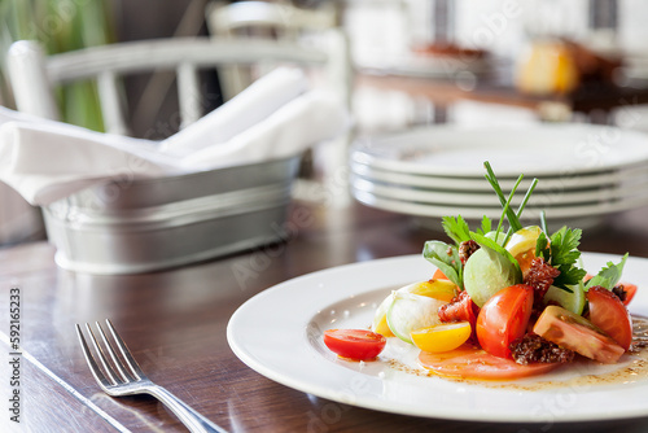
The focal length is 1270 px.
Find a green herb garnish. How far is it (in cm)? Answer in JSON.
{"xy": [563, 256], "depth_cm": 87.1}
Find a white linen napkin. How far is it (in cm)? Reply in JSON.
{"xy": [277, 134], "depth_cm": 114.9}
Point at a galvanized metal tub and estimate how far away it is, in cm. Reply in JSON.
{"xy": [171, 219], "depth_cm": 110.2}
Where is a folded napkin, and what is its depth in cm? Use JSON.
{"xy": [239, 112], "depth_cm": 124.9}
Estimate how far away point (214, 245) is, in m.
1.144
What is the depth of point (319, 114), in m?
1.188
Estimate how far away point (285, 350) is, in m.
0.867
